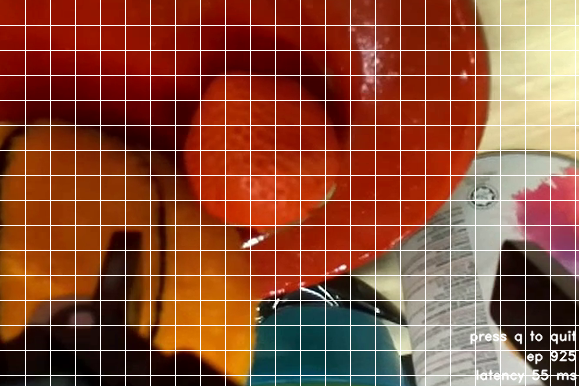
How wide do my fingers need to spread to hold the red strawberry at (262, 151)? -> About 4.1 centimetres.
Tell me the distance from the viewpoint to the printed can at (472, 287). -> About 20.2 centimetres.
